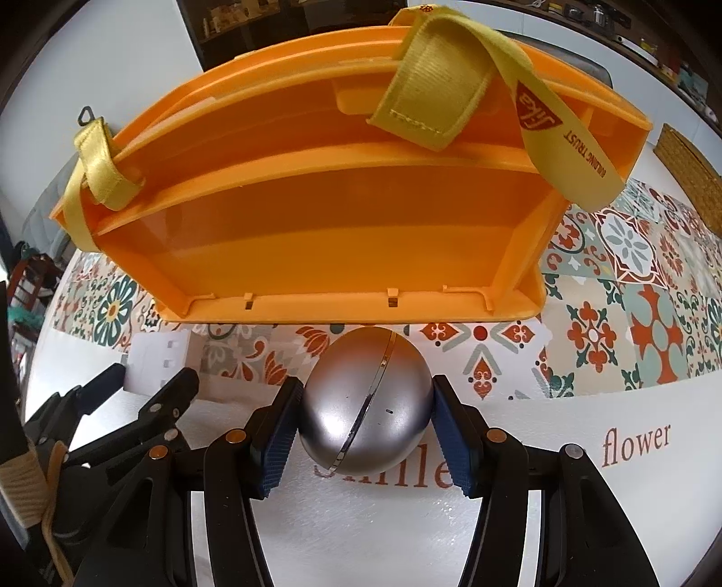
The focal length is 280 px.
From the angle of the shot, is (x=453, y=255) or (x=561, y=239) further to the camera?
(x=561, y=239)

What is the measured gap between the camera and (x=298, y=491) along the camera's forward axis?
13.4 cm

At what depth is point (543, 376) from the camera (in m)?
0.146

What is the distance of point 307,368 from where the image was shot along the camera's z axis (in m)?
0.169

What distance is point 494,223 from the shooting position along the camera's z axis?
0.108m

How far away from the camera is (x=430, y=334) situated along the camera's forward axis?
170 mm

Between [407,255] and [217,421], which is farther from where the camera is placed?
[217,421]

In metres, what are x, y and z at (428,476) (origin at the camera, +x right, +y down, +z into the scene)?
(0.035, 0.091, 0.131)

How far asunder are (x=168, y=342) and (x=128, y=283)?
0.155 metres

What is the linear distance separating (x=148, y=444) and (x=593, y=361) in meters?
0.258

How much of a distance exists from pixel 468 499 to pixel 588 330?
0.142 m

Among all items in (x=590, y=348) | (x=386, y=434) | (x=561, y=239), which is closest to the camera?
(x=386, y=434)

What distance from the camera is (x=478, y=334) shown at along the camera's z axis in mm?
166

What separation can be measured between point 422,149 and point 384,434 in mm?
93

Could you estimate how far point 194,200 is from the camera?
97mm

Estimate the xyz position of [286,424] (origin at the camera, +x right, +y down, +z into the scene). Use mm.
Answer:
(-28, 40, 90)

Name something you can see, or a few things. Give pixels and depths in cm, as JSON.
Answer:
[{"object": "silver metal ball", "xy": [365, 398], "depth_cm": 9.5}]

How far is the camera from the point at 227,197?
0.098 metres
